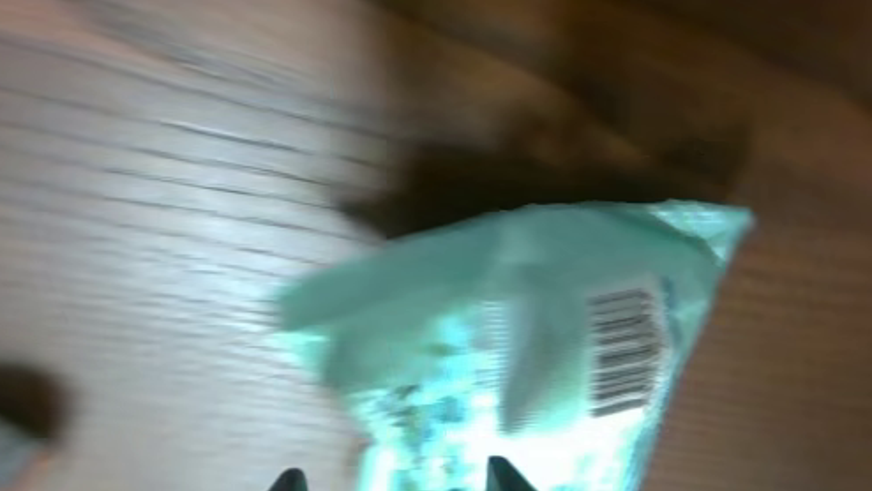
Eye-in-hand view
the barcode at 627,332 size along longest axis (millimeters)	21
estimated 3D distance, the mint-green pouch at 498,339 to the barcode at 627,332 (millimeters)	22
